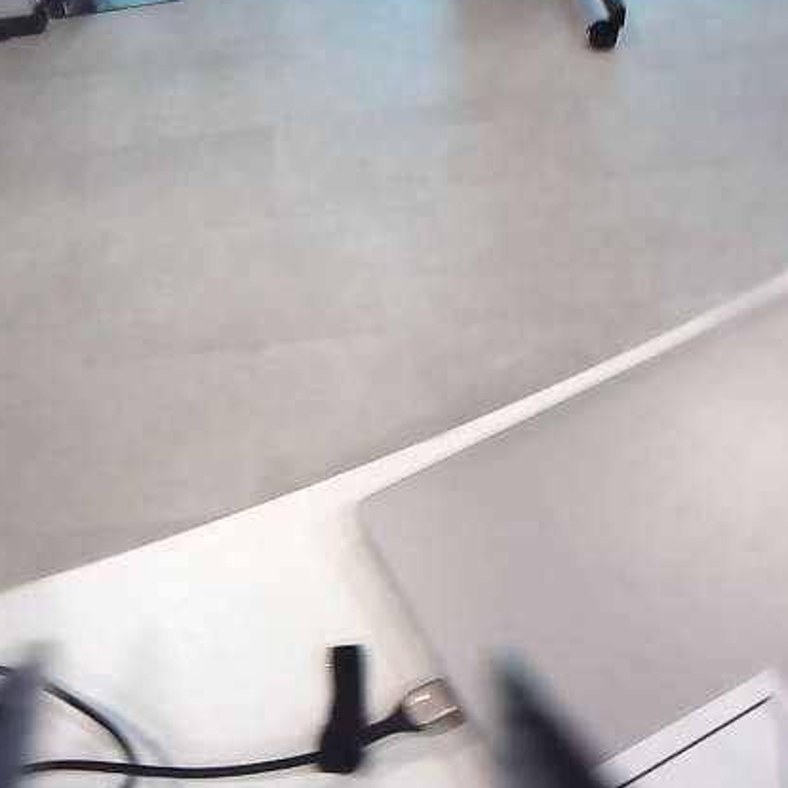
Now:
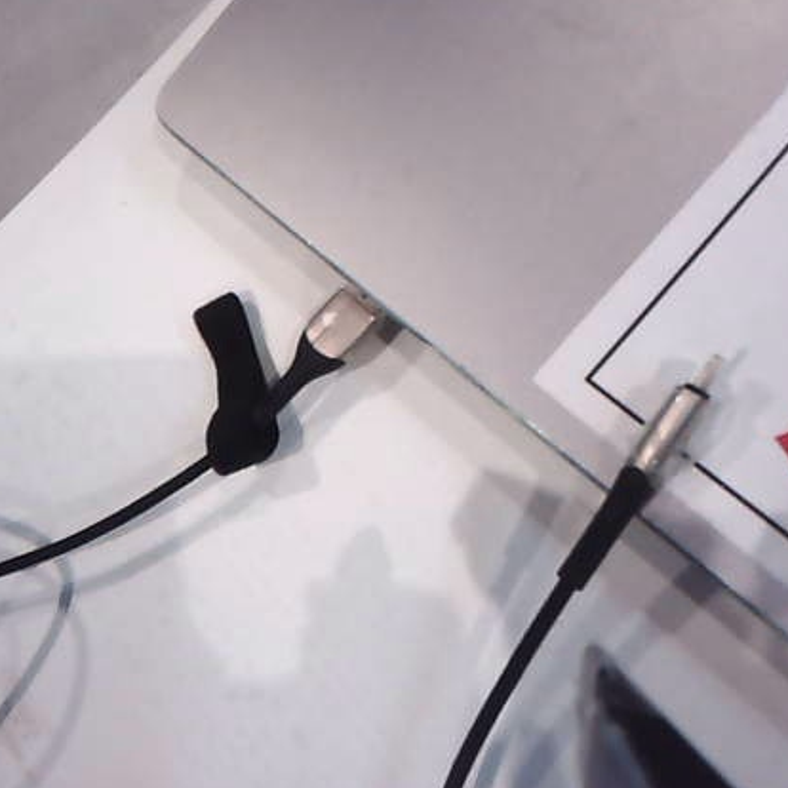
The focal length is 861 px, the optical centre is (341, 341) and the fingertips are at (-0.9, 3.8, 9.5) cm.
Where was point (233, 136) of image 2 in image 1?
[402, 550]
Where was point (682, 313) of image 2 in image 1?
out of view
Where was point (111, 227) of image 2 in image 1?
[289, 562]
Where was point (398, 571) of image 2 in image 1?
out of view
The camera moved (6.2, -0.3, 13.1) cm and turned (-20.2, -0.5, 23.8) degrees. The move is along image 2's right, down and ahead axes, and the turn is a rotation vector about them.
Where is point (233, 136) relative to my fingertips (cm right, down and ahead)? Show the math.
Same point in image 1: (402, 550)
Lens distortion: small
With the camera's turn undone = (402, 550) rotated by (20.2, 0.5, -23.8) degrees = (424, 207)
Parallax in x = 424 - 233 = 191 px
Pixels from centre = 424 - 341 = 83 px
Depth = (focal length * move right - pixels from centre * move ahead) / parallax = (861 * 6.2 - 83 * 13.1) / 191 = (5338.2 - 1087.3) / 191 = 4250.9 / 191 = 22.3 cm
Right of the camera = (x - centre x) * depth / focal length = (233 - 341) * 22.3 / 861 = -2.8 cm
Down from the camera = (y - centre y) * depth / focal length = (136 - 341) * 22.3 / 861 = -5.3 cm
Offset = (right, down, depth) - fingertips = (-2.8, -5.3, 22.3) - (-0.9, 3.8, 9.5) = (-1.9, -9.1, 12.8) cm
Between the fingers? no
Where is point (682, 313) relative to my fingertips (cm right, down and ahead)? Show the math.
Same point in image 1: out of view, so can't triangulate
Estimated depth ≈ 17.3 cm
Right of the camera = (x - centre x) * depth / focal length = (682 - 341) * 17.3 / 861 = 6.9 cm
Down from the camera = (y - centre y) * depth / focal length = (313 - 341) * 17.3 / 861 = -0.6 cm
Offset = (right, down, depth) - fingertips = (6.9, -0.6, 17.3) - (-0.9, 3.8, 9.5) = (7.8, -4.4, 7.8) cm
Between the fingers? no
